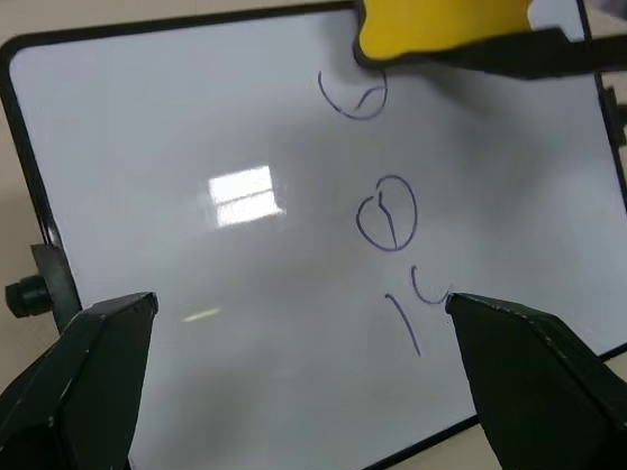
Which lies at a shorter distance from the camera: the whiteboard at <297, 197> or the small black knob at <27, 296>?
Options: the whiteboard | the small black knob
the small black knob
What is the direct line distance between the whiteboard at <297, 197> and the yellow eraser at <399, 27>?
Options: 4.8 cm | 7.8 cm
7.8 cm
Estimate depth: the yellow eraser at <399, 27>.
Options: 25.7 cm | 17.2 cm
17.2 cm
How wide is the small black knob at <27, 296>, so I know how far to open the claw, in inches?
0.5 in
